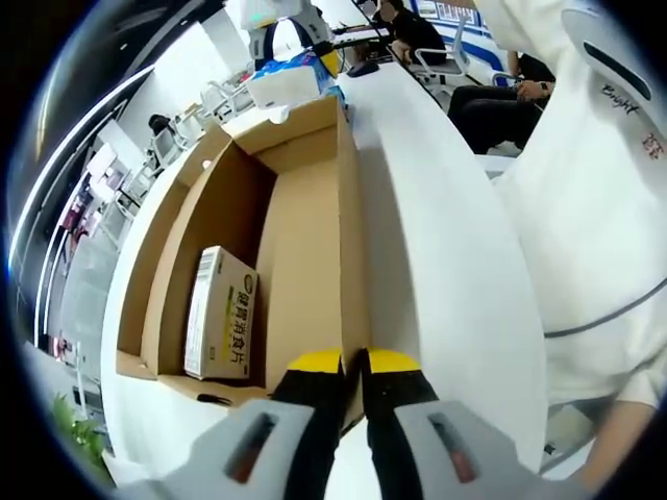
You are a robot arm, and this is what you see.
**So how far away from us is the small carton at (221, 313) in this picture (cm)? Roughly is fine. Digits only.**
17

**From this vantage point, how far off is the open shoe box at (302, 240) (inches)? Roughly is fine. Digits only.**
9

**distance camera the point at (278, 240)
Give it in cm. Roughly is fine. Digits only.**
24

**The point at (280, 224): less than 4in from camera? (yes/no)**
no

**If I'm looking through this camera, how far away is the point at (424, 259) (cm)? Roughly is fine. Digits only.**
19

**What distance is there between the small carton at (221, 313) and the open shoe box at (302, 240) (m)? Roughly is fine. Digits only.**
0.11

